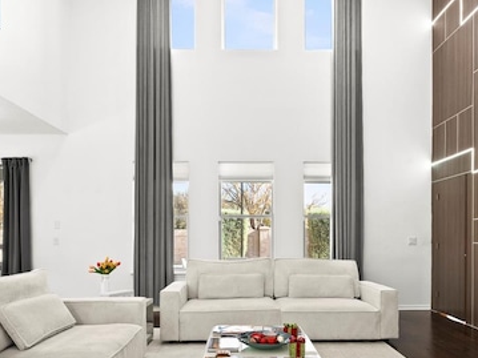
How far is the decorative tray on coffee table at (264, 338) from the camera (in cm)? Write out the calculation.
Edge pixels: (238, 338), (289, 338)
Physical span ≈ 32.8 cm
Span in the image = 289 − 238 = 51 px
Focal length ≈ 520 px
Depth = focal length × physical span / span in the image = 520 × 32.8 / 51 = 334.4 cm
